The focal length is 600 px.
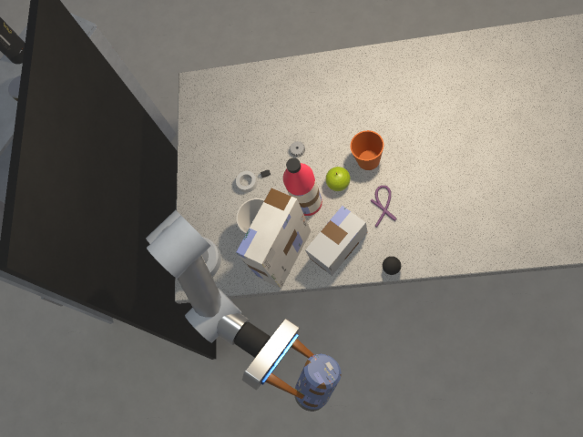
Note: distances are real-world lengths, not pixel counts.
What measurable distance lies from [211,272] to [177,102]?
5.041 ft

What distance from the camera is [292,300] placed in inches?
92.97

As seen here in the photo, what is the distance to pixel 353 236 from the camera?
1.350 m

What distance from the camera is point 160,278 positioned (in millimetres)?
1843

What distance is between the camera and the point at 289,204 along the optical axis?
1.250 metres

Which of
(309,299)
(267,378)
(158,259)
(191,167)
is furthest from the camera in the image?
(309,299)

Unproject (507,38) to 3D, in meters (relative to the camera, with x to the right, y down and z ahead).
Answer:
(0.551, -0.458, 1.536)

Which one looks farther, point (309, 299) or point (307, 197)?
point (309, 299)

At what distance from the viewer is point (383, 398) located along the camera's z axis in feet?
7.157

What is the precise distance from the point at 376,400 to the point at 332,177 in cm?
108.7

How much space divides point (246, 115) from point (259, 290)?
0.477 m

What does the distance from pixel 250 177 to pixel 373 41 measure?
1455mm

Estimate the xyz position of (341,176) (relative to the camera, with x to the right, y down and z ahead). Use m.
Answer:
(0.117, -0.100, 1.426)

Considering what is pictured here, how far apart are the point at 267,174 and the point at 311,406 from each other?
584 mm

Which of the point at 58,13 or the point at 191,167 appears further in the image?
the point at 191,167

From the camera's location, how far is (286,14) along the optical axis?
283.9cm

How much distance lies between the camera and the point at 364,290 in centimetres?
232.7

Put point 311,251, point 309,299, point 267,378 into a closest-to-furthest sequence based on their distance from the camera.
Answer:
point 267,378
point 311,251
point 309,299

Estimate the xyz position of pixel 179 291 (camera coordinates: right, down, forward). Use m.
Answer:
(-0.269, 0.177, 1.453)

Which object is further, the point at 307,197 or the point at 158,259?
the point at 307,197

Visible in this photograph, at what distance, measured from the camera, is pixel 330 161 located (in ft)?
4.931

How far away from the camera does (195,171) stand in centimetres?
155.8

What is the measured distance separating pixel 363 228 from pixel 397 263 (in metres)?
0.109
